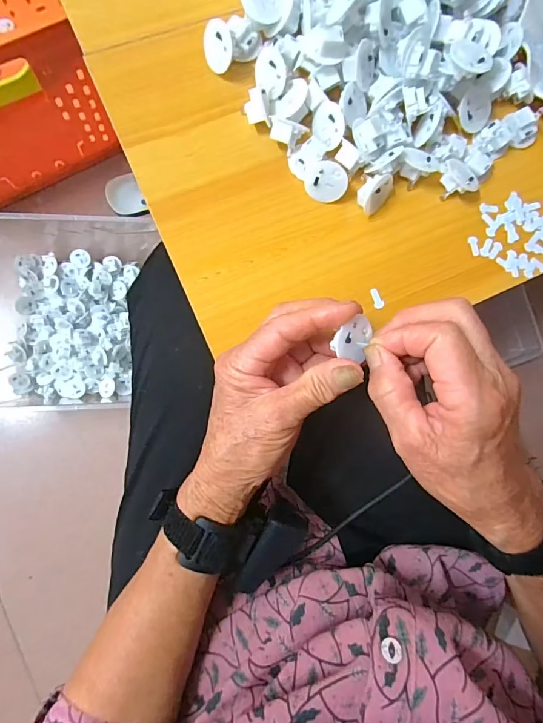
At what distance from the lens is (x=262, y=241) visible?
12.79 inches

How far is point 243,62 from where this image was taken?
33.4cm

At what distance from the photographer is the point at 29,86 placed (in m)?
0.59

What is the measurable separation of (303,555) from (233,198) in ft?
1.02

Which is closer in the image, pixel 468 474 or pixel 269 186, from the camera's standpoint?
pixel 468 474

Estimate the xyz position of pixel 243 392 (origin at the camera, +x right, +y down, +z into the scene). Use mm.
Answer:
(-17, 19, 255)

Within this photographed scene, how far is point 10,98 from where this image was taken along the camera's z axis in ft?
1.91

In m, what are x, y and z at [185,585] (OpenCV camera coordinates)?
(-0.057, 0.147, 0.270)

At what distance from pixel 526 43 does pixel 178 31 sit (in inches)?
11.44

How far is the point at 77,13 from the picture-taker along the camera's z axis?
318 millimetres

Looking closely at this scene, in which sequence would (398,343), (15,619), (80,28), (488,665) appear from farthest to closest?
(15,619), (80,28), (488,665), (398,343)

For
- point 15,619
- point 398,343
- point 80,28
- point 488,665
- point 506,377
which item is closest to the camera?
point 506,377

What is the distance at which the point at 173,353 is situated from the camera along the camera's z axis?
1.144ft

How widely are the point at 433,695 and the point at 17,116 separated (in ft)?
2.86

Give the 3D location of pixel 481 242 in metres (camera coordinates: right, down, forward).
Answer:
(0.179, -0.102, 0.352)

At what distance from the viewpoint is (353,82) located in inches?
12.49

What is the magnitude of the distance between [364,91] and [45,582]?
2.939ft

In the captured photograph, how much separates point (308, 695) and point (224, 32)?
0.44 m

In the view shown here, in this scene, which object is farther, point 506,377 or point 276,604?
point 276,604

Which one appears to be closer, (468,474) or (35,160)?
(468,474)

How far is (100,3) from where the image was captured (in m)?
0.32

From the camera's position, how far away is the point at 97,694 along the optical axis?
263mm

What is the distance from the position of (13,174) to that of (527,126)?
0.79 m
